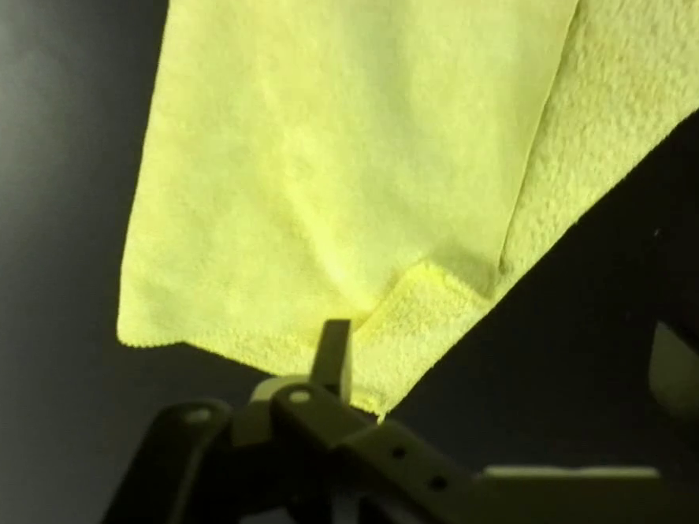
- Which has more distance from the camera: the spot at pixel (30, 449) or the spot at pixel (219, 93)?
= spot at pixel (30, 449)
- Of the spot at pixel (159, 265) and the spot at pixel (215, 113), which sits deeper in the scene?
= spot at pixel (159, 265)
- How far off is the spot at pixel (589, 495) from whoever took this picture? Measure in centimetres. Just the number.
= 8.8
